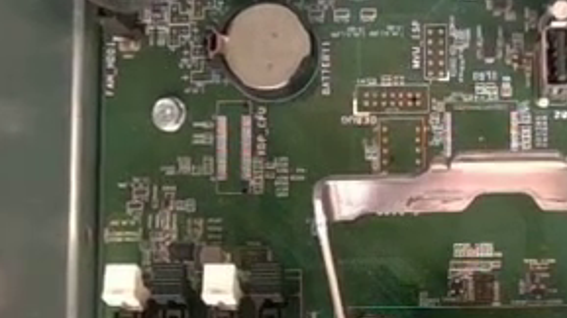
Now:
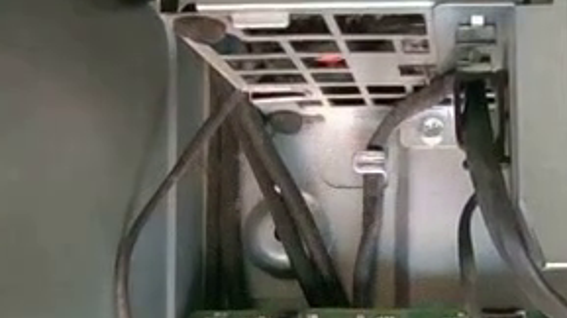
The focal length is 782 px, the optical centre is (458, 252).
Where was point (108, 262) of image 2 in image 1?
out of view
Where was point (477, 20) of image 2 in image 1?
out of view
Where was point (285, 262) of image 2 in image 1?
out of view
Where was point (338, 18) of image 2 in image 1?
out of view
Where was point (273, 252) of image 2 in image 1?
out of view
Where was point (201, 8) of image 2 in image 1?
out of view
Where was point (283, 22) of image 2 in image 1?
out of view
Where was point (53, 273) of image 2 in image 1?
out of view
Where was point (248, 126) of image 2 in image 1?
out of view
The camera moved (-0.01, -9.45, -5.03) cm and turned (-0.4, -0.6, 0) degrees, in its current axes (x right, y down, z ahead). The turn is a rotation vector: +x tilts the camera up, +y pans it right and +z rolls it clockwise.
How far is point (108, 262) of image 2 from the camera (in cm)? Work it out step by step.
In image 1: out of view, so can't triangulate
Depth by eye ≈ 19.0 cm
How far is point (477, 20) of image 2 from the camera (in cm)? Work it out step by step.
In image 1: out of view, so can't triangulate
Depth by eye ≈ 16.3 cm
